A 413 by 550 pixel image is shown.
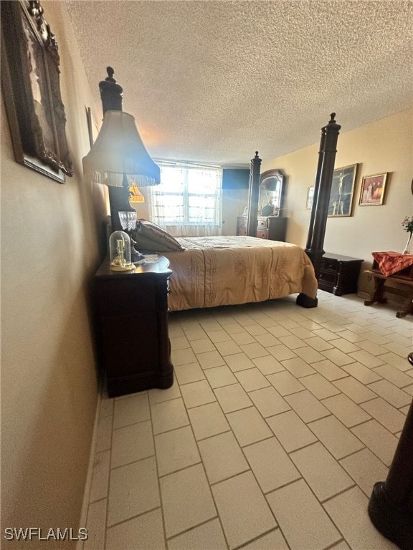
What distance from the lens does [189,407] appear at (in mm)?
1315

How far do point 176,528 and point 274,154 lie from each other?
18.4 ft

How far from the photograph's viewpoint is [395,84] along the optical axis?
222cm

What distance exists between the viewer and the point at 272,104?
2650mm

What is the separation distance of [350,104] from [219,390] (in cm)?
341

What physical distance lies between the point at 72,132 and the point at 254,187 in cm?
341

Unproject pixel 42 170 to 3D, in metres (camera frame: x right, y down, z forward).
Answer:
(-0.49, -0.31, 0.66)

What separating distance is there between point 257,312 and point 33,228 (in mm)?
2405

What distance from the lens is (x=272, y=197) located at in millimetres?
5250

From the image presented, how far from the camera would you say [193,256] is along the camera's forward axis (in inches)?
89.2

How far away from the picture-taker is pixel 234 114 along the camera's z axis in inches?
115

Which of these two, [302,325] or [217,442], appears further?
[302,325]

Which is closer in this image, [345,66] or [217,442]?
[217,442]

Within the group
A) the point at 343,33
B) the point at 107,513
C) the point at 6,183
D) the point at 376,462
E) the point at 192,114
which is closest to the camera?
the point at 6,183

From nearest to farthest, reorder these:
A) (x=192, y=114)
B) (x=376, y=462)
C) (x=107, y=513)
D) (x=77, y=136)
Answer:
(x=107, y=513) → (x=376, y=462) → (x=77, y=136) → (x=192, y=114)

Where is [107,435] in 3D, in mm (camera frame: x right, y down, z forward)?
(-519, 837, 1152)

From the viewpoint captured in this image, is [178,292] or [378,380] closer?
[378,380]

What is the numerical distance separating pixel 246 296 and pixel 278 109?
240 cm

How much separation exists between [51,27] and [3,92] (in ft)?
3.15

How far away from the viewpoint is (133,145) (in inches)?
48.8

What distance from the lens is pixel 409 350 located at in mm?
1878

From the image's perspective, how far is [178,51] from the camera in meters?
1.82

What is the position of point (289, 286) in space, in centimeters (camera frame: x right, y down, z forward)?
(102, 14, 272)
